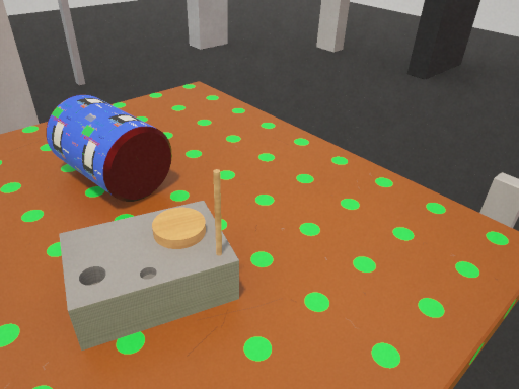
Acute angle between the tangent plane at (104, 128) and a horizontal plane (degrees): 23
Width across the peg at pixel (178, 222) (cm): 3.8
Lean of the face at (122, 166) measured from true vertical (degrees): 0
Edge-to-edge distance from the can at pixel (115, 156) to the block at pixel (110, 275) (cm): 6.0
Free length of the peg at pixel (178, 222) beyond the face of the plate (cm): 0.8
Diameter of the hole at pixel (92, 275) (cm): 1.7
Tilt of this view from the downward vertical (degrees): 55
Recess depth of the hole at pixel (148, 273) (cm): 0.6
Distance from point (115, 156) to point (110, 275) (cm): 12.3
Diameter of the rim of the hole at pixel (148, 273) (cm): 1.1
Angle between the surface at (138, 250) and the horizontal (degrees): 0
